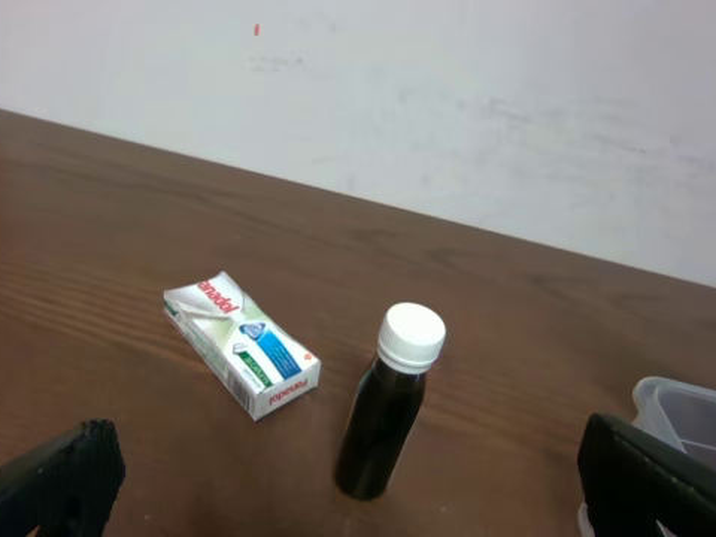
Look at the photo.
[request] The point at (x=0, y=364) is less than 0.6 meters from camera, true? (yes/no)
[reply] Yes
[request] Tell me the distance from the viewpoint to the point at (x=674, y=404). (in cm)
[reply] About 25.5 centimeters.
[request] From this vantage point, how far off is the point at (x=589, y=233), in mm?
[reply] Around 601 millimeters.
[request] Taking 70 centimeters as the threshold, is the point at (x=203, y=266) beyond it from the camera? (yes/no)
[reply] No
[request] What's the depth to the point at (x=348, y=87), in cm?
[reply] Maybe 55.0 centimeters.
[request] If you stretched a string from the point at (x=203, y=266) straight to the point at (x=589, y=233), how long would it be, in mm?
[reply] My estimate is 457 millimeters.
